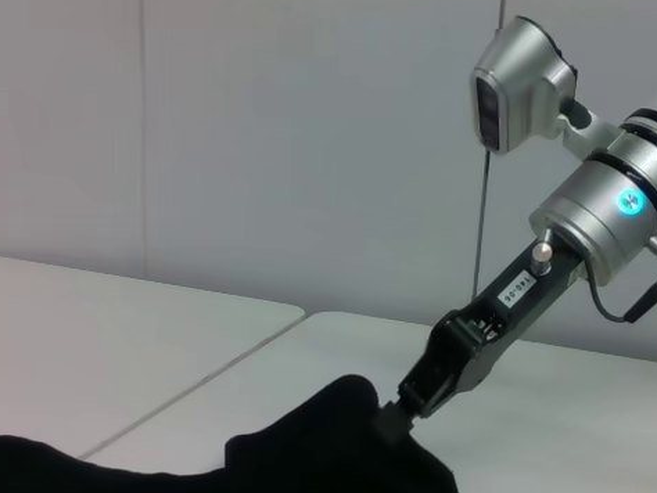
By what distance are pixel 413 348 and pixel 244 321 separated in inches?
6.80

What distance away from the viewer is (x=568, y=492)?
533mm

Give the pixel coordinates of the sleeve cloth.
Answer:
(337, 418)

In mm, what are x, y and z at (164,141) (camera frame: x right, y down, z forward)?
(-181, -116, 947)

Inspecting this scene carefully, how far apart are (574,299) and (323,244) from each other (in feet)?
0.878

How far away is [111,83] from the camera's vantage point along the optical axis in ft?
3.121

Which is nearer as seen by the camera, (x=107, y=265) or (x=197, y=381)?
(x=197, y=381)

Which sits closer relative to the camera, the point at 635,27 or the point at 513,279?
the point at 513,279

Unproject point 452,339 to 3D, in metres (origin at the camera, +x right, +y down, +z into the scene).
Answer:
(0.070, 0.053, 0.470)

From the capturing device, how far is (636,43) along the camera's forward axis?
0.768 m

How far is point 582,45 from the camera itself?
2.570 feet

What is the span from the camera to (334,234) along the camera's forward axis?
905 millimetres

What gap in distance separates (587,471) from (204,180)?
0.540 m

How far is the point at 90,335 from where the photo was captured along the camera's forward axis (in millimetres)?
777

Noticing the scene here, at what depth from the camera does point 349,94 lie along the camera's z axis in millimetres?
867

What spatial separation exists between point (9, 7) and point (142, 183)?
0.793 ft

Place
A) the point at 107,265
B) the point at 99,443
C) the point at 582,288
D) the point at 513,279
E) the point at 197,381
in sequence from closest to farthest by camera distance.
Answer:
1. the point at 513,279
2. the point at 99,443
3. the point at 197,381
4. the point at 582,288
5. the point at 107,265

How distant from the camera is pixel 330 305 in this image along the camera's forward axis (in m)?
0.923

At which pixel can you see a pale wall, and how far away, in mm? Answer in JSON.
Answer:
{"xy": [268, 107], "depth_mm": 898}
